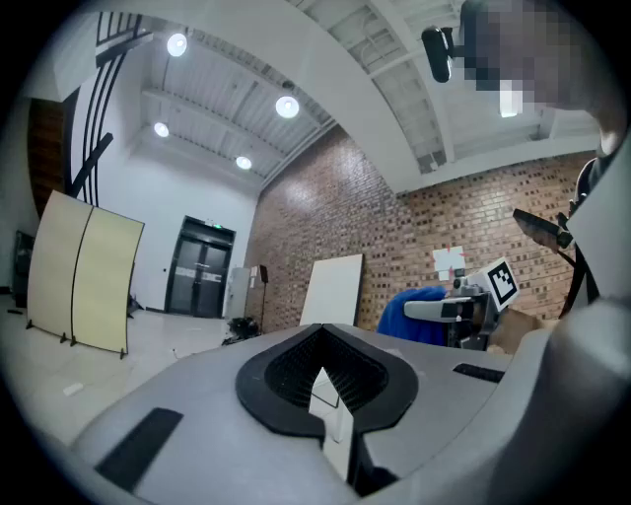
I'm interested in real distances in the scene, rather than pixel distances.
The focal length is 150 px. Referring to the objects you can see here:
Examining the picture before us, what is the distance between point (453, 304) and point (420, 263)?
1.480 m

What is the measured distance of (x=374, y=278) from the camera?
5.544ft

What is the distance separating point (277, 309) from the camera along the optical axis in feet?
9.637

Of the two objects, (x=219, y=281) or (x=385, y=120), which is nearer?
(x=385, y=120)

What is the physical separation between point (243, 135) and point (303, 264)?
456.7 cm

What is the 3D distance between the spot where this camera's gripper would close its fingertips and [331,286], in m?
1.916

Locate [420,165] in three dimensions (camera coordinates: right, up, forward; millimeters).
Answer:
(1234, 1055, 1468)

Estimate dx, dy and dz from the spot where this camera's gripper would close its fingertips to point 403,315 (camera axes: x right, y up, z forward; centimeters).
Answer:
(11.8, -4.2, 8.6)

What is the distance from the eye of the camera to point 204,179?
4.307m

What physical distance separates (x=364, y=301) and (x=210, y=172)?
21.125ft

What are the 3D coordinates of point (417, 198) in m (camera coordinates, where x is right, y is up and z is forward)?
(1.149, 0.618, 1.512)

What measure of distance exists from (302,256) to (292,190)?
2050 mm

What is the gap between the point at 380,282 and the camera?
1.629 meters

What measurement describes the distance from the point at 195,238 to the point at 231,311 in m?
2.675

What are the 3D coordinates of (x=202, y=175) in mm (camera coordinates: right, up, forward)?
(-4228, 2776, 4252)

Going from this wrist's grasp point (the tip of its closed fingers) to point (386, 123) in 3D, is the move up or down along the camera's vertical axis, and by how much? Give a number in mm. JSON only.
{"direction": "up", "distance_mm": 1054}

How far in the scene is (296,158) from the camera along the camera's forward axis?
4339mm

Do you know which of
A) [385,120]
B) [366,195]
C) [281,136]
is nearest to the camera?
[385,120]

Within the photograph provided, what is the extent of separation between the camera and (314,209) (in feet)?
9.474

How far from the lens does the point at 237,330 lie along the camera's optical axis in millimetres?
3041

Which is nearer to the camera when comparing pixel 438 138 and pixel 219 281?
pixel 438 138

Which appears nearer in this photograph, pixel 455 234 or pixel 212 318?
pixel 455 234

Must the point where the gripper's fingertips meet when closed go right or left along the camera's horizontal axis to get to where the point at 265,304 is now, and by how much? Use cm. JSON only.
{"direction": "left", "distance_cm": 127.9}

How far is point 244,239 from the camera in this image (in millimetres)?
5301

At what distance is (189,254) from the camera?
3944 millimetres

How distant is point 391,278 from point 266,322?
9.434 feet

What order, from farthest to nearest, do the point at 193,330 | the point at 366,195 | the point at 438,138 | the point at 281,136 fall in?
the point at 281,136, the point at 193,330, the point at 366,195, the point at 438,138
